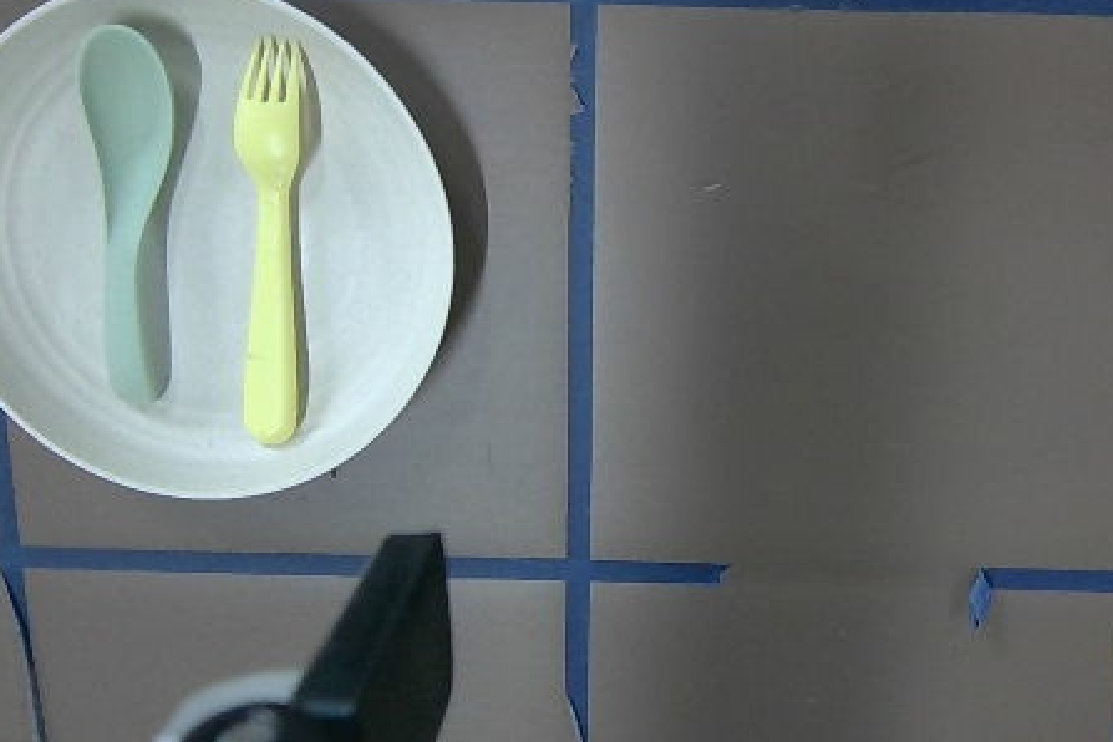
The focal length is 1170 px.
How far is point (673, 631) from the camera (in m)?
0.496
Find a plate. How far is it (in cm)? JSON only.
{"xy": [11, 195], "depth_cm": 44.4}
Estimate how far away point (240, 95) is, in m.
0.429
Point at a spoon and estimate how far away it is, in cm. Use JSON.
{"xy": [128, 98], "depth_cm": 42.7}
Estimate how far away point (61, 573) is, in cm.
49.2
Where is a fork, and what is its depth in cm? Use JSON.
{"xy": [272, 83], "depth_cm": 42.8}
